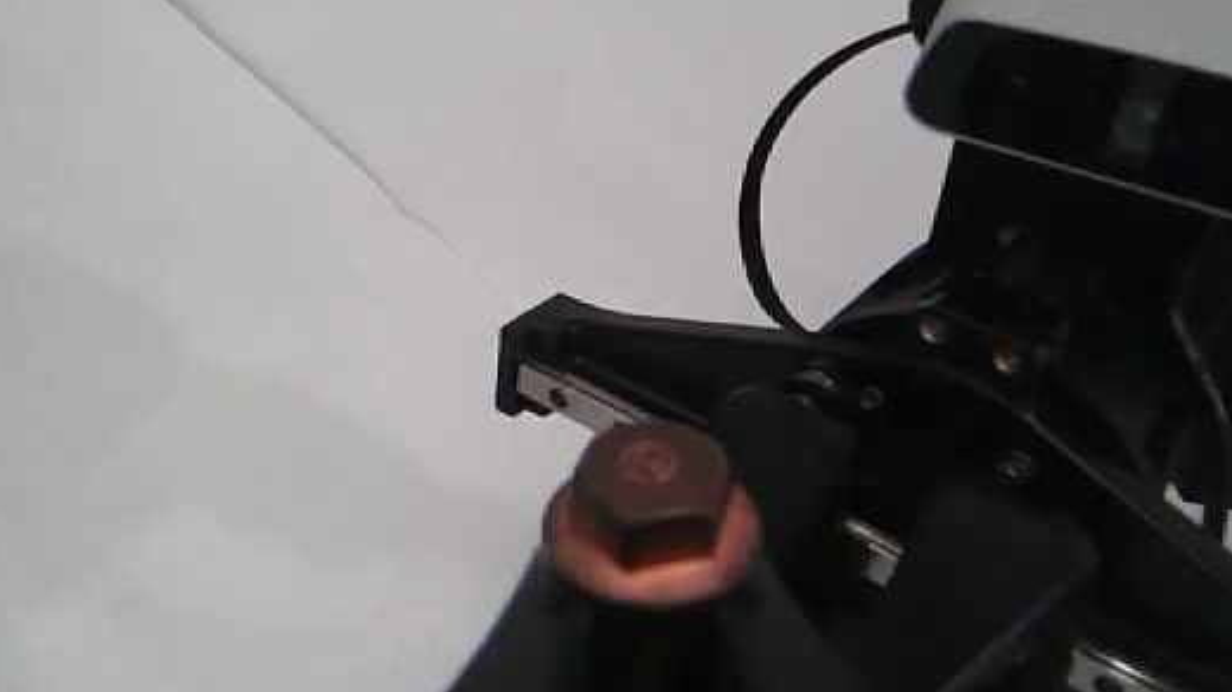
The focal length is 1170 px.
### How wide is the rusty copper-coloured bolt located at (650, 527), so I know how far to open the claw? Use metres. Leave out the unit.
0.019

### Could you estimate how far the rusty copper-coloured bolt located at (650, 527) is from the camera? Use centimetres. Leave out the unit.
9.8

